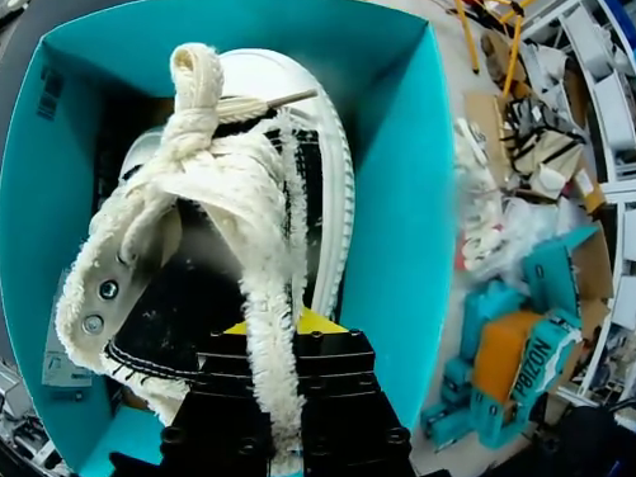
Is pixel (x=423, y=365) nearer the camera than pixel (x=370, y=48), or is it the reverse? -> Pixel (x=423, y=365).
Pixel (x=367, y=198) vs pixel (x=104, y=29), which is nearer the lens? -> Pixel (x=104, y=29).
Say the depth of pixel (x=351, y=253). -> 24.2 cm.
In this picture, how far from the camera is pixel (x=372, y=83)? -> 20.9 cm.
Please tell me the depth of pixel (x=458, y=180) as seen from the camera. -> 108.9 cm.
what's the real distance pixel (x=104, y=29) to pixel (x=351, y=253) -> 27.6 cm.
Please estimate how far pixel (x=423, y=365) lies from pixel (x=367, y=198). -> 13.8 cm.
